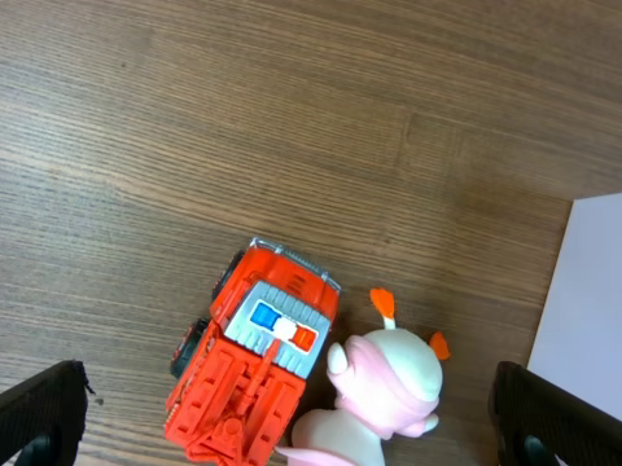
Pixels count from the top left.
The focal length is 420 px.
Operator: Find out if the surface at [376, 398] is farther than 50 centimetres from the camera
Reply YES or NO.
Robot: NO
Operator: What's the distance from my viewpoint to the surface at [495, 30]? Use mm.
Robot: 286 millimetres
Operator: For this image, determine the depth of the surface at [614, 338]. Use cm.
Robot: 22.8 centimetres
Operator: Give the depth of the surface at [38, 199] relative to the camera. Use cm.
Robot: 22.2 centimetres
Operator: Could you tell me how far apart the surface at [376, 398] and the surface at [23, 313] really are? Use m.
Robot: 0.192 metres
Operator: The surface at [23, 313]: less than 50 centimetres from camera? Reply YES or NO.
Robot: YES
